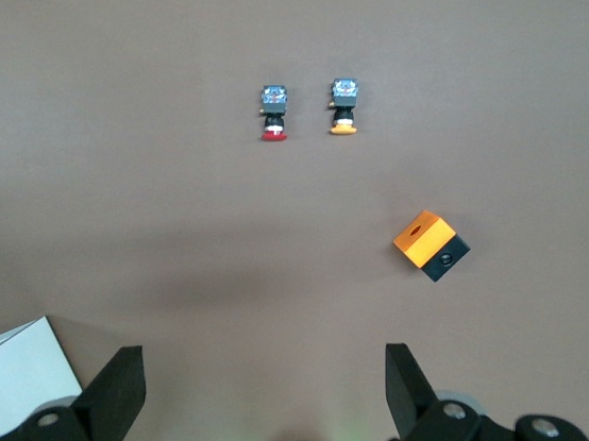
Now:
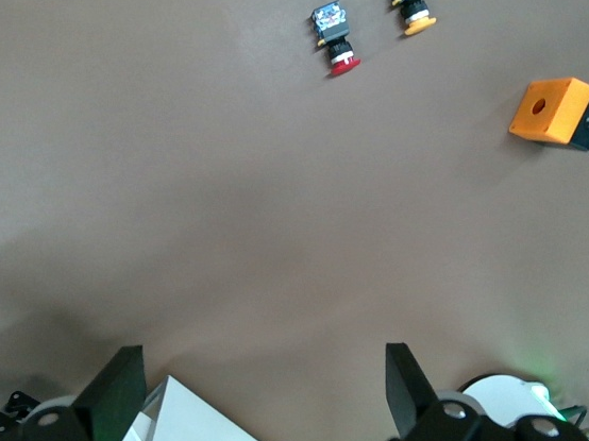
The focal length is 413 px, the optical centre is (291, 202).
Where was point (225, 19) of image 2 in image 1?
[201, 66]
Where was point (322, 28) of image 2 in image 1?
[265, 101]
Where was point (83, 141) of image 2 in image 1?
[61, 109]
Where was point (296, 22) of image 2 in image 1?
[252, 89]
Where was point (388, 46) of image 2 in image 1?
[316, 135]
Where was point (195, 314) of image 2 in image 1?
[85, 275]
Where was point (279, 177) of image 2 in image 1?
[193, 198]
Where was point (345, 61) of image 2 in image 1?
[274, 132]
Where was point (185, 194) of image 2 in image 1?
[118, 180]
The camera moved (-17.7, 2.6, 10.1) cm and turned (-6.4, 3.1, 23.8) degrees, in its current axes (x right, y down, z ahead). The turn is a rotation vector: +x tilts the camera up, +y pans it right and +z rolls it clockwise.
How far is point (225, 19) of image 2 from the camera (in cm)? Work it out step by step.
Same point in image 1: (201, 66)
Lens distortion: small
With the camera's turn undone = (201, 66) rotated by (6.4, -3.1, -23.8) degrees = (114, 68)
Shift in x = 114 - 225 = -111 px
Pixels from centre = 114 - 291 = -177 px
Depth = (focal length * move right - pixels from centre * move ahead) / shift = (413 * (-17.7) - (-177) * 10.1) / (-111) = (-7310.1 - (-1787.7)) / (-111) = -5522.4 / (-111) = 49.8 cm
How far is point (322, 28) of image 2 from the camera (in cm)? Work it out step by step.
Same point in image 1: (265, 101)
Lens distortion: small
With the camera's turn undone = (265, 101) rotated by (6.4, -3.1, -23.8) degrees = (192, 76)
Shift in x = 192 - 322 = -130 px
Pixels from centre = 192 - 291 = -99 px
Depth = (focal length * move right - pixels from centre * move ahead) / shift = (413 * (-17.7) - (-99) * 10.1) / (-130) = (-7310.1 - (-999.9)) / (-130) = -6310.2 / (-130) = 48.5 cm
